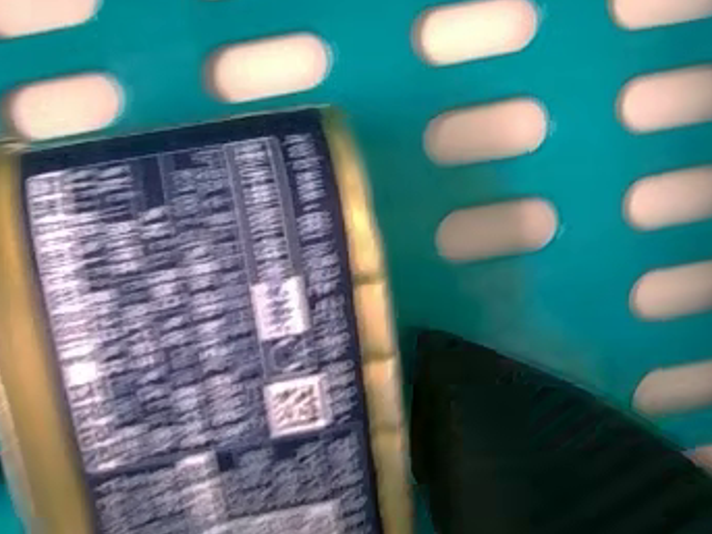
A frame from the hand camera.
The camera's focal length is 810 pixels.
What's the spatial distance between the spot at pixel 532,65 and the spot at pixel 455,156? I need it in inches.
The spot at pixel 455,156 lies at a distance from the spot at pixel 532,65 of about 0.8 inches.
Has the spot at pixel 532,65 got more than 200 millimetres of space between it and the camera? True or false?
False
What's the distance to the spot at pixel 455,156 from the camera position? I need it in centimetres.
The estimated depth of the spot at pixel 455,156 from the camera is 15.3 centimetres.
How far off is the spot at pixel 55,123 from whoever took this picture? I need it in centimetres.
In camera coordinates, the spot at pixel 55,123 has a depth of 14.2 centimetres.
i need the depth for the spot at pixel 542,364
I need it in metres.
The spot at pixel 542,364 is at a depth of 0.164 metres.
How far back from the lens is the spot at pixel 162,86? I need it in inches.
The z-distance from the camera to the spot at pixel 162,86 is 5.6 inches.
